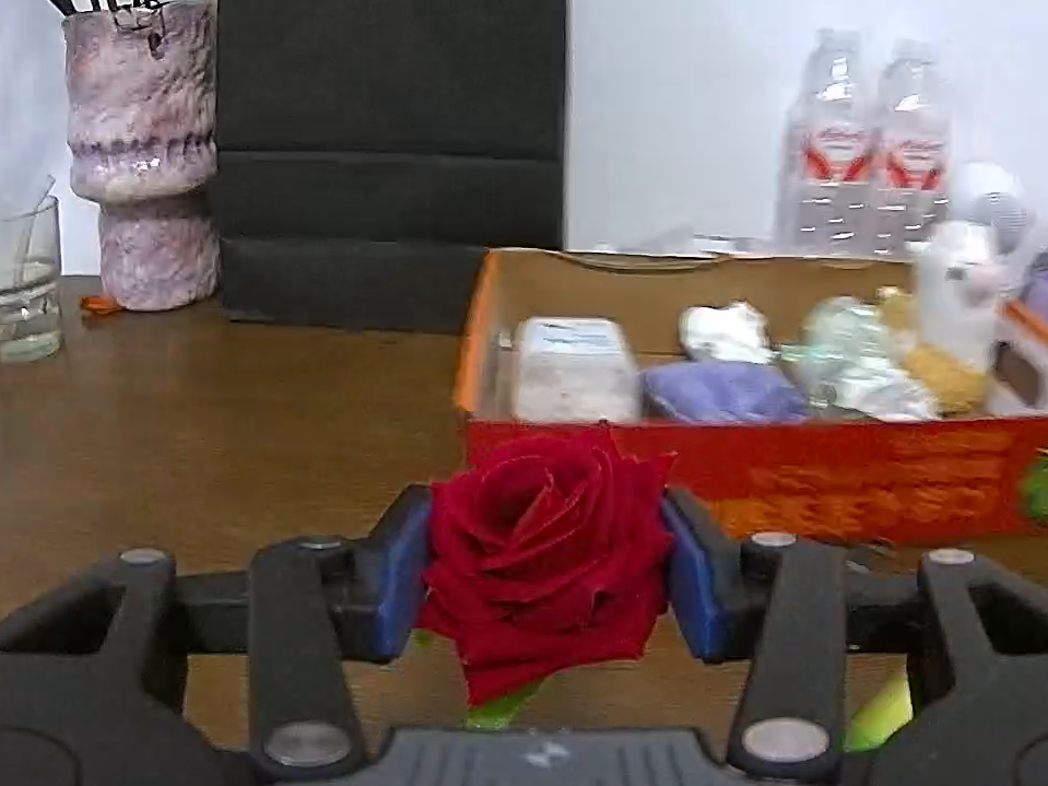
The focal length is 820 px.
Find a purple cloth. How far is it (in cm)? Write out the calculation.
Location: (696, 393)
Edges: (646, 391), (799, 391)
Size in the image = 799 - 646 = 153 px
True size ≈ 8.0 cm
Distance from the camera = focal length · true size / size in the image = 820 · 8.0 / 153 = 42.9 cm
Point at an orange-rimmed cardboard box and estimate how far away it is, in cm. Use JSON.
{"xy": [1024, 467], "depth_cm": 32.1}
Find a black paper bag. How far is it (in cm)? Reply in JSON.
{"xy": [392, 33], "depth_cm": 50.8}
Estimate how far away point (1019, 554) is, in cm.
32.4
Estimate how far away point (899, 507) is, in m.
0.328
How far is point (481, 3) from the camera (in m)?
0.497
